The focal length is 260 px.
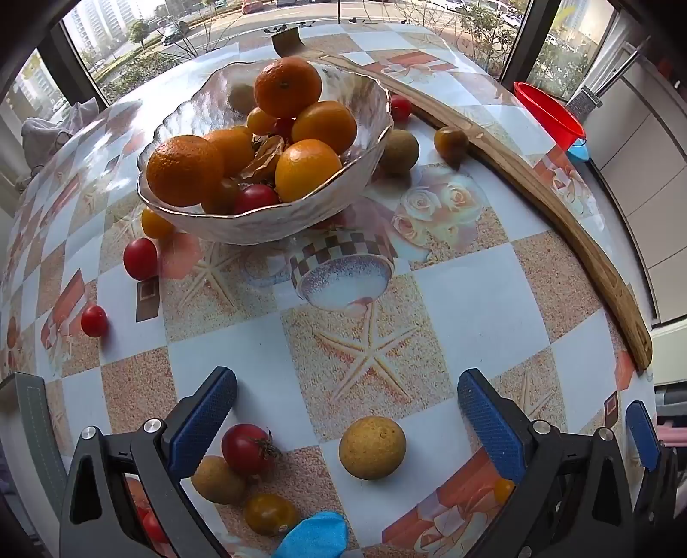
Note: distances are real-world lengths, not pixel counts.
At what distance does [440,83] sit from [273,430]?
11.48 inches

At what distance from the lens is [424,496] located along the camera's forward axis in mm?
94

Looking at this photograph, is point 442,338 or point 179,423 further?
point 442,338

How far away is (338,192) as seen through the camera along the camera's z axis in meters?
0.094

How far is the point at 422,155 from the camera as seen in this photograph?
0.148m

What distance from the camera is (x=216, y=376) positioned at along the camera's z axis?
0.096m

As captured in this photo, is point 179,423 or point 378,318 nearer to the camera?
point 179,423

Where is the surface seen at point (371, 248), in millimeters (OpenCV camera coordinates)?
(13, -22, 129)

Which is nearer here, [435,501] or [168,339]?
[435,501]

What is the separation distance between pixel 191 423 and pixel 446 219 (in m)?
0.149

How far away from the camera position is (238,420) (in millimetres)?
106

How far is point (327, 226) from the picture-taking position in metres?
0.133

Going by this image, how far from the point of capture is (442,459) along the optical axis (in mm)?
100

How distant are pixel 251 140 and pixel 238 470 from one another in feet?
0.546

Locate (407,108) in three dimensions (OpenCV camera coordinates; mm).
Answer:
(43, -128, 148)

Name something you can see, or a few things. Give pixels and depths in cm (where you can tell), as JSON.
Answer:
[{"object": "red tomato", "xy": [400, 107], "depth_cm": 14.6}, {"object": "brown fruit", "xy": [218, 480], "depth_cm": 8.0}, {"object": "tan round fruit", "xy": [372, 447], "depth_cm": 8.3}, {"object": "yellow tomato", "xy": [269, 514], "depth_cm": 7.7}, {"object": "glass bowl", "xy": [275, 215]}]

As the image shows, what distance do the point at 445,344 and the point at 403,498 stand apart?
3.06 inches

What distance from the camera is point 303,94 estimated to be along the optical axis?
0.110 meters
